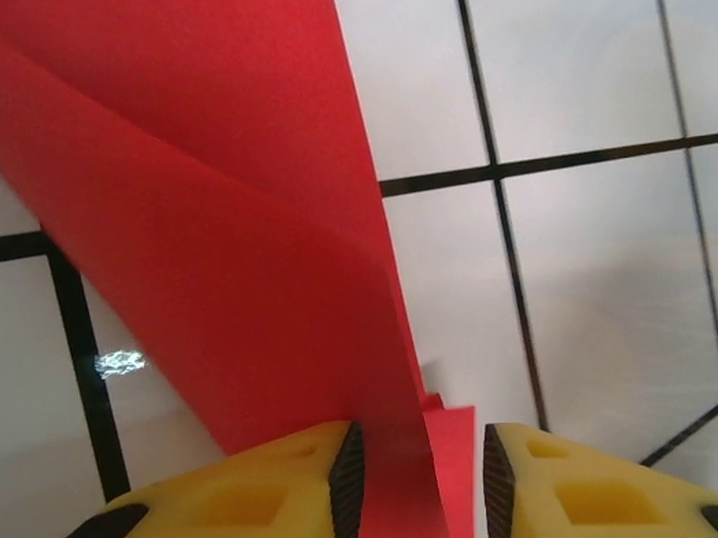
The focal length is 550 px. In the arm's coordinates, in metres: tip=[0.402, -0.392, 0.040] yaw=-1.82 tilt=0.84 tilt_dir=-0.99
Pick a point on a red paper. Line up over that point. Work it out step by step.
Red paper: pixel (169, 115)
Spot straight below the gripper: (400, 439)
Error right in the image ≈ -0.039 m
Error up in the image ≈ 0.058 m
Image right, in the arm's axes = (cos(yaw), sin(yaw)) = (cos(-1.82), sin(-1.82)) = (-0.247, -0.969)
Image up, in the arm's axes = (-sin(yaw), cos(yaw)) = (0.969, -0.247)
Move = error right × image right + error up × image up = -0.039 × (-0.247, -0.969) + 0.058 × (0.969, -0.247) = (0.066, 0.023) m
Target = tip + move = (0.402, -0.392) + (0.066, 0.023) = (0.468, -0.369) m
Distance to move = √(0.066² + 0.023²) = 0.070 m
Lined up before moving (within 0.02 m)? 0.070 ≥ 0.02, so no
